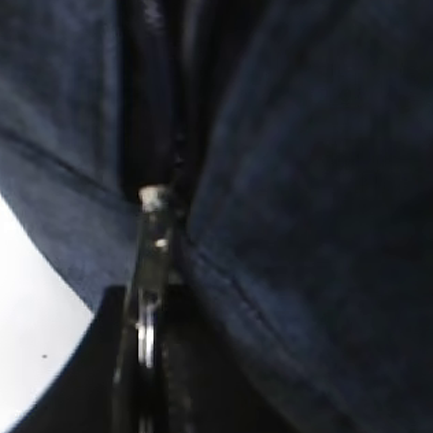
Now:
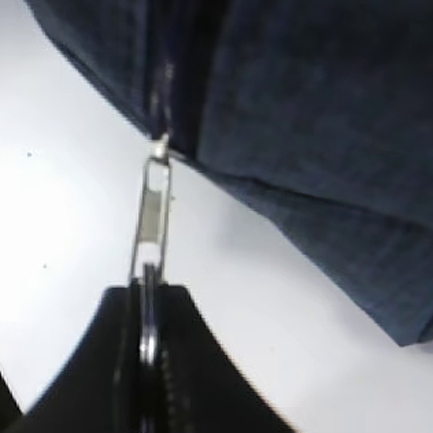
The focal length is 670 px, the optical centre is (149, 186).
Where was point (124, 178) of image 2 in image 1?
out of view
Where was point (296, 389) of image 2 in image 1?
out of view
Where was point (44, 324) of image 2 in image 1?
out of view
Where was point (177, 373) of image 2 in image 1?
on the gripper
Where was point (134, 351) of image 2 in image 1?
on the gripper
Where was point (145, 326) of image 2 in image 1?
on the gripper
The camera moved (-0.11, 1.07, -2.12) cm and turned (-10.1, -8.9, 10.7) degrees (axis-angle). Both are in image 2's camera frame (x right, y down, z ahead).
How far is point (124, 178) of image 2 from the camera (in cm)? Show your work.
Same point in image 1: out of view, so can't triangulate
Estimated depth ≈ 21.4 cm
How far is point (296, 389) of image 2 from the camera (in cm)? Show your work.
Same point in image 1: out of view, so can't triangulate
Estimated depth ≈ 18.9 cm
